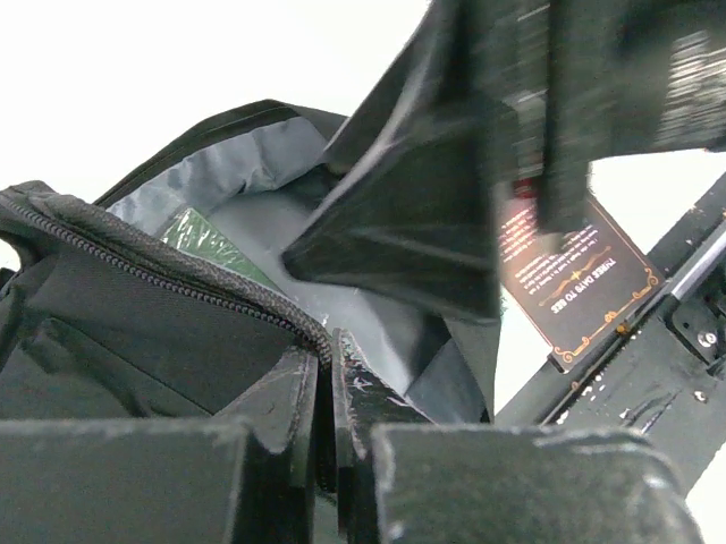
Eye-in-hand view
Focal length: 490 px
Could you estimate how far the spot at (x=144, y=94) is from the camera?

17.2 inches.

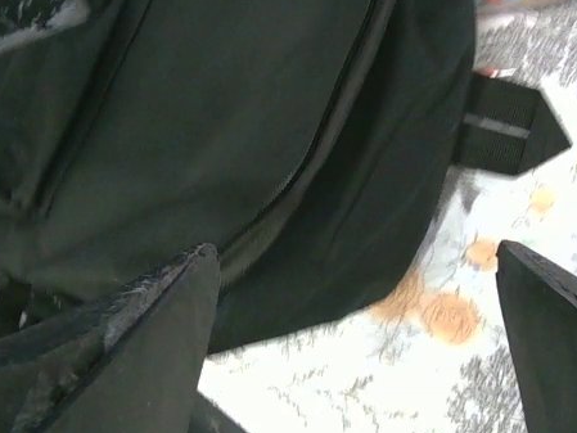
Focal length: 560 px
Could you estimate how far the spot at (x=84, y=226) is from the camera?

11.7 inches.

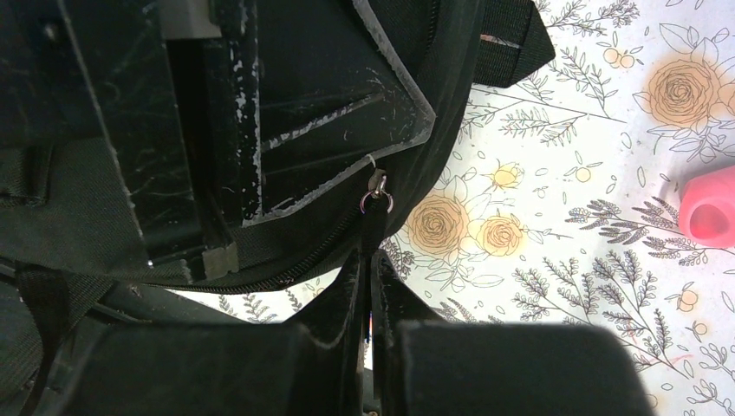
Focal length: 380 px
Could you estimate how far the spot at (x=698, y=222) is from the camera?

8.1 inches.

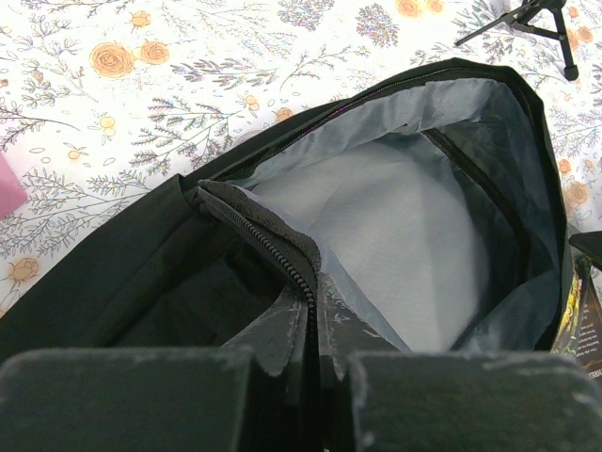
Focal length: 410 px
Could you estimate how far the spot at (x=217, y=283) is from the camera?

11.8 inches.

